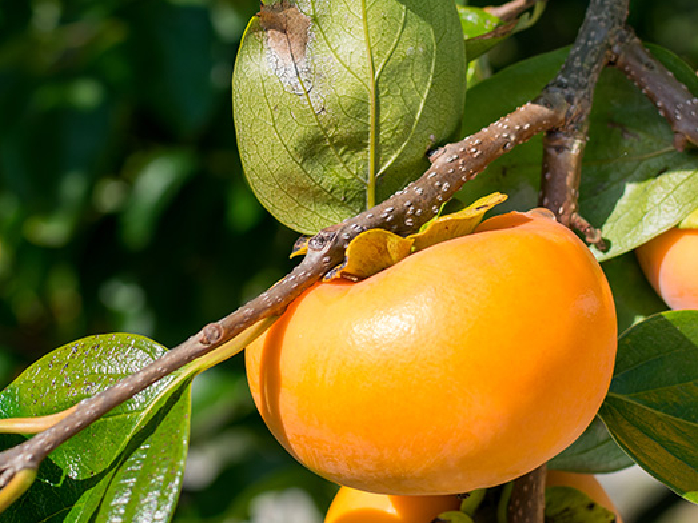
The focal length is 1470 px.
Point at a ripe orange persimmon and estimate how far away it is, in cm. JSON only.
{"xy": [443, 363], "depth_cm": 28.7}
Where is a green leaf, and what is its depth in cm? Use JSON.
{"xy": [344, 63], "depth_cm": 33.0}
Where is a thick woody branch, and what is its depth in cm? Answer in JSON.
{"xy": [271, 300], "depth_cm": 30.7}
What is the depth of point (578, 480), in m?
0.377
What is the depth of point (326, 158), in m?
0.334
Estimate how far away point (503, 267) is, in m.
0.292
